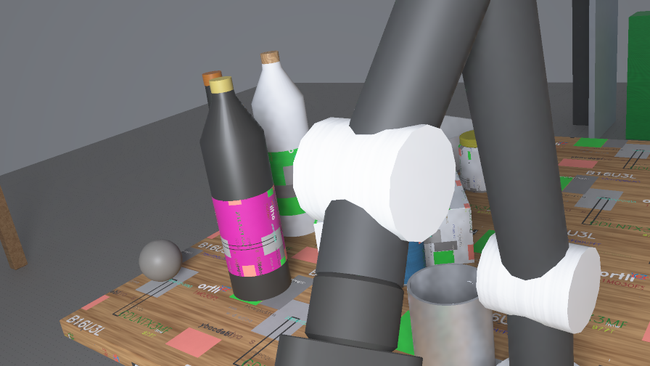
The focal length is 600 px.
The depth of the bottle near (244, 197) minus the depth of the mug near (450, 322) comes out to 9 inches.
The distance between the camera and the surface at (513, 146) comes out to 17 inches.
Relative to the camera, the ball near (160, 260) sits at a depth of 36 inches.
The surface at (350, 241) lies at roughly 14 inches from the camera.
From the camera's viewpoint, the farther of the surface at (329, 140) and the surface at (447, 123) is the surface at (447, 123).
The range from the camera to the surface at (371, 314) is 14 inches.
